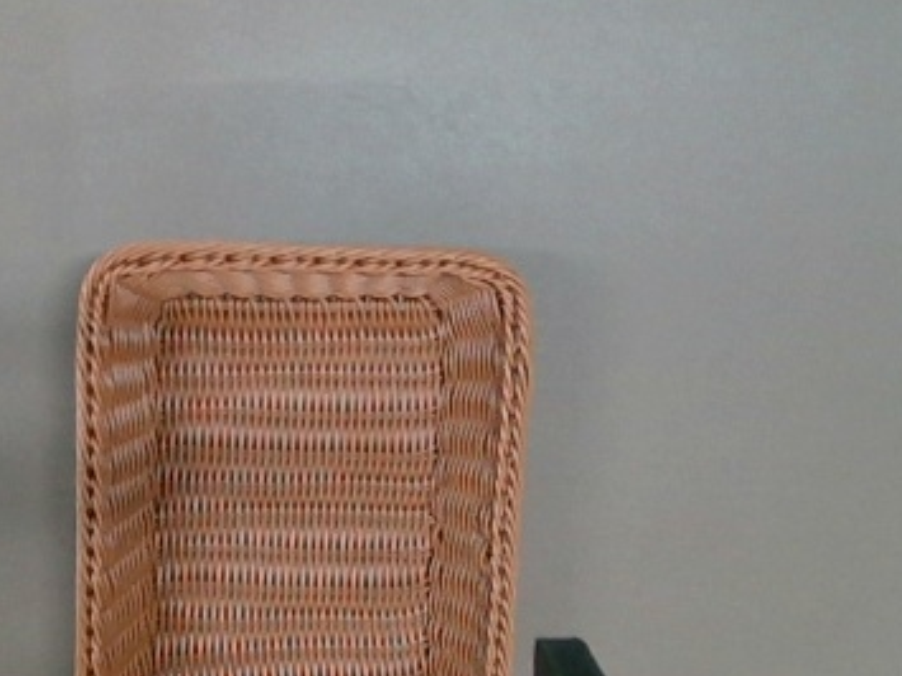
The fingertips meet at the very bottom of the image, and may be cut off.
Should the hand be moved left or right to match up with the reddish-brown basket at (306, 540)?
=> Right
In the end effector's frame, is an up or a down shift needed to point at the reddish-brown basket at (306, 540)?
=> Down
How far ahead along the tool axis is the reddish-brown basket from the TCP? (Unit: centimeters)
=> Approximately 42.2 centimetres
